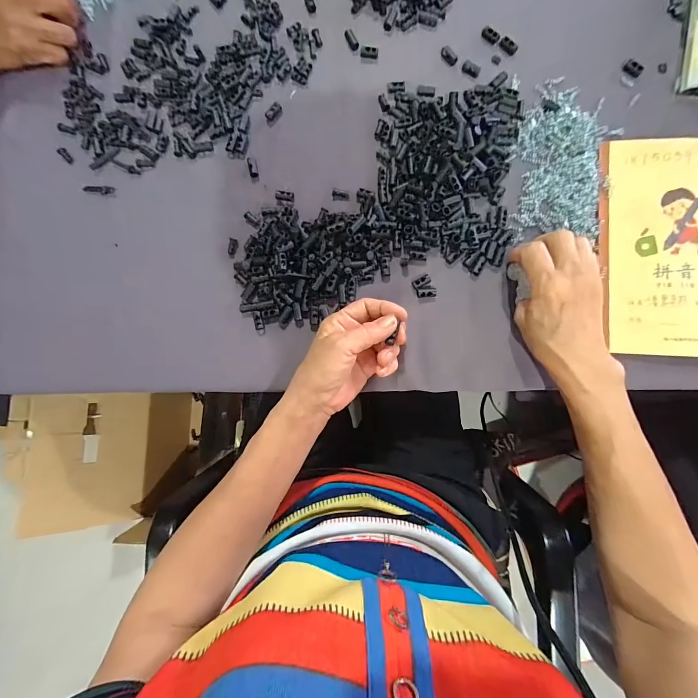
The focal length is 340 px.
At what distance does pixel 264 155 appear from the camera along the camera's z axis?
14.35 inches

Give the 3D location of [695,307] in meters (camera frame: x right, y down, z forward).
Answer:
(0.324, -0.039, 0.322)

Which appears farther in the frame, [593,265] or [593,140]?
[593,140]

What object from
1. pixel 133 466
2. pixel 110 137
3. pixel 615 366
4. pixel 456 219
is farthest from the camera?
pixel 133 466

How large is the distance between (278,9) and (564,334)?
449 millimetres

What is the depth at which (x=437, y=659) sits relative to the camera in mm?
204

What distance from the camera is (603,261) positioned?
0.337m

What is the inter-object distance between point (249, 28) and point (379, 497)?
1.707ft

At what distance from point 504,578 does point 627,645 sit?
0.896 feet

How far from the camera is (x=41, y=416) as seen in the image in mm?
610

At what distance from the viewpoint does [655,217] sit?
1.085ft

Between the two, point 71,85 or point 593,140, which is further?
point 71,85

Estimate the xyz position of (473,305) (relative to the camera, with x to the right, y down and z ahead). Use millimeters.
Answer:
(125, -43, 345)

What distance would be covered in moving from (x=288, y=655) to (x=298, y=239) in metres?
0.314

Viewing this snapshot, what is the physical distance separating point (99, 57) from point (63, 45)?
0.108ft

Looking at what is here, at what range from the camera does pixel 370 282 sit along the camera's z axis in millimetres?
348

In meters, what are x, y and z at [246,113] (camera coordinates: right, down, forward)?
(-0.109, -0.251, 0.366)

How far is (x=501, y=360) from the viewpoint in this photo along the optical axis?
34.0 cm

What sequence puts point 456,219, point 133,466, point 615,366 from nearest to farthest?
1. point 615,366
2. point 456,219
3. point 133,466

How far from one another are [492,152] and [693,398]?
0.363 m

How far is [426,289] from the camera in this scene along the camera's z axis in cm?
34.1

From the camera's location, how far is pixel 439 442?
17.43 inches
